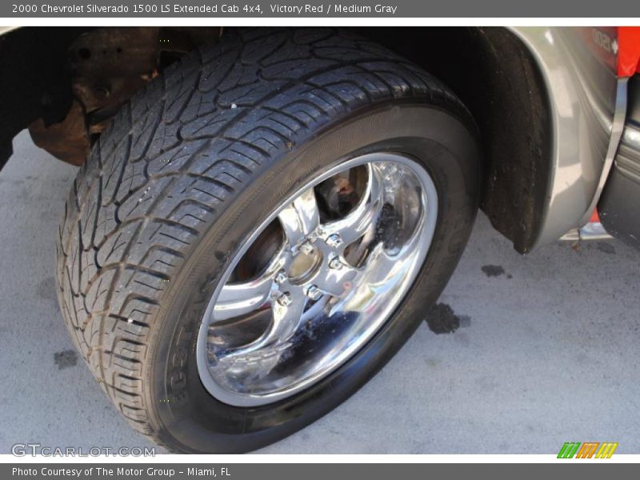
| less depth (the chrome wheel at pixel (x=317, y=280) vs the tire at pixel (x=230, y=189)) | the tire |
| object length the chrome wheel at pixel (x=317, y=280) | 0.59 metres |
